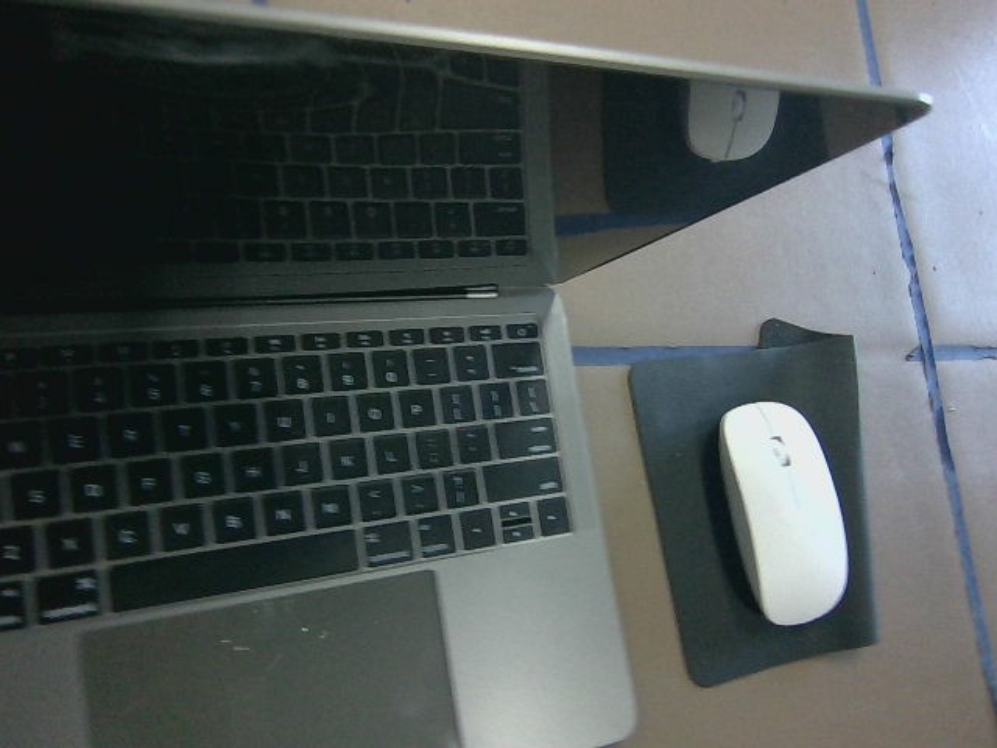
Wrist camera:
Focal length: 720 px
A point one quarter of the way from the laptop toward the mouse lies on which side of the laptop, right or left?

Right

Of right or left, which half of the picture lacks the laptop?

Right

For someone facing the lens head-on, which arm, left or right, could reach the mouse without crossing their body?

Left

